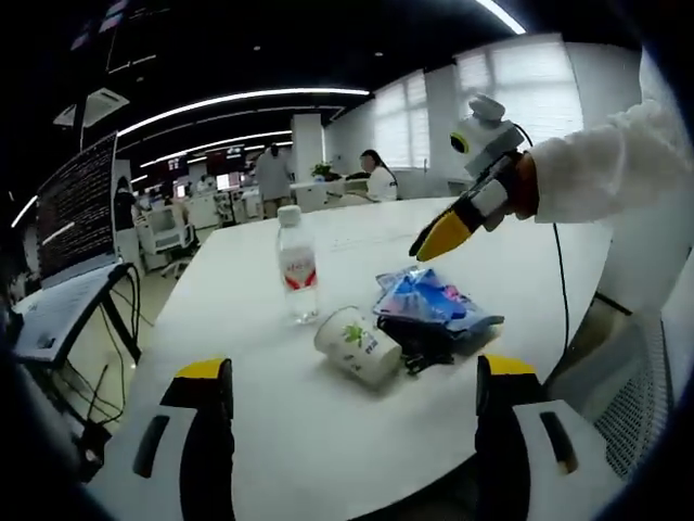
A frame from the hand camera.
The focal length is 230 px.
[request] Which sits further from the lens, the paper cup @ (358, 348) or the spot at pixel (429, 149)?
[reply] The spot at pixel (429, 149)
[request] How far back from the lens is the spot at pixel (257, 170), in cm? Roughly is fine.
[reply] Roughly 270 cm
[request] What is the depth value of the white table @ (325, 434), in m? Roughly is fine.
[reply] Roughly 0.18 m
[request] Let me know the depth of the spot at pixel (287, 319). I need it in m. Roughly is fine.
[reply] Roughly 0.36 m
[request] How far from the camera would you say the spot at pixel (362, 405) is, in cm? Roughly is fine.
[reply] Roughly 21 cm
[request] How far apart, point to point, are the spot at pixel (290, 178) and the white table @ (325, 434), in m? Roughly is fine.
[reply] Roughly 3.18 m
